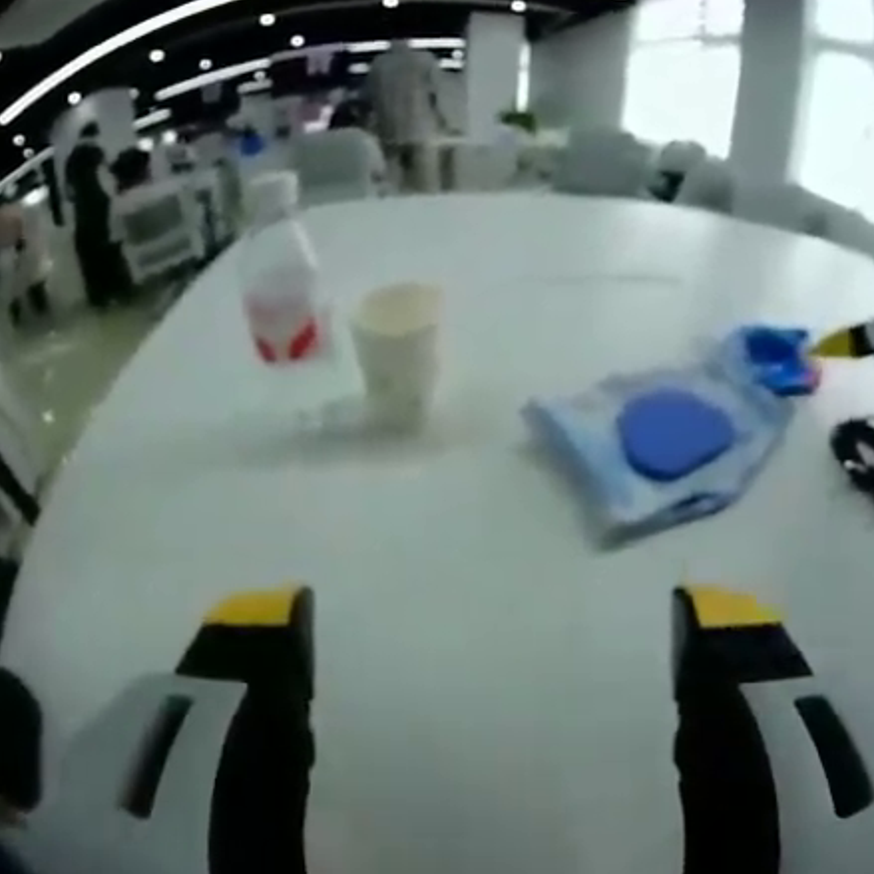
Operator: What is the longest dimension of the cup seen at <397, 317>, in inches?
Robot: 3.9 in.
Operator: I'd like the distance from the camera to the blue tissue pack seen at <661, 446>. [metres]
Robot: 0.272 m.
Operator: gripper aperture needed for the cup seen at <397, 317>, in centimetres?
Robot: 5.1 cm.
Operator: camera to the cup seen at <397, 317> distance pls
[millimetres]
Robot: 266 mm.
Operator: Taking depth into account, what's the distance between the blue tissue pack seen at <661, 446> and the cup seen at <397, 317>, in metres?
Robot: 0.198 m.
